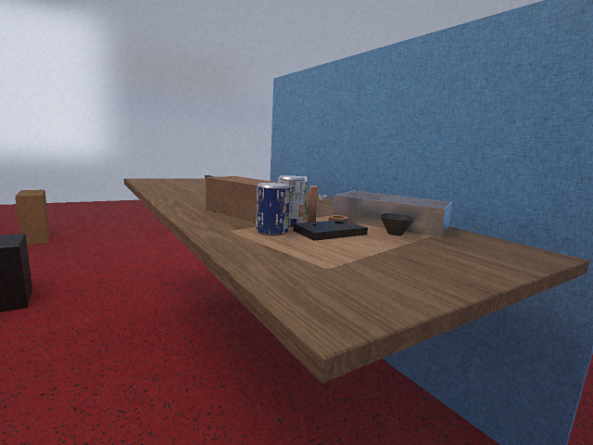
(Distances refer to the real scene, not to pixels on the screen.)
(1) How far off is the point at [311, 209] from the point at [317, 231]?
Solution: 13.3 centimeters
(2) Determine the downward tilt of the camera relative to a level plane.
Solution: 13 degrees
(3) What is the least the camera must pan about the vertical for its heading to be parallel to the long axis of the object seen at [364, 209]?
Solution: 60 degrees
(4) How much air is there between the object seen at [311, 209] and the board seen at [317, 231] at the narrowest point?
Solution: 3.1 centimeters
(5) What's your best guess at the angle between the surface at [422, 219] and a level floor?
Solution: 90 degrees
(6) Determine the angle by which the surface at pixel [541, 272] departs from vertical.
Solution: 89 degrees
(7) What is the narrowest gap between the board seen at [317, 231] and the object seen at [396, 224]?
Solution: 4.3 centimeters
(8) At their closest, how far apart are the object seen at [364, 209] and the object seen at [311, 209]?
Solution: 8.3 centimeters
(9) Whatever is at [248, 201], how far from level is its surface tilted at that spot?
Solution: 90 degrees
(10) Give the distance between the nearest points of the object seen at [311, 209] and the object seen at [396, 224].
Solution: 15.7 centimeters
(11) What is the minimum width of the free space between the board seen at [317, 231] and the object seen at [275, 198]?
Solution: 1.6 centimeters
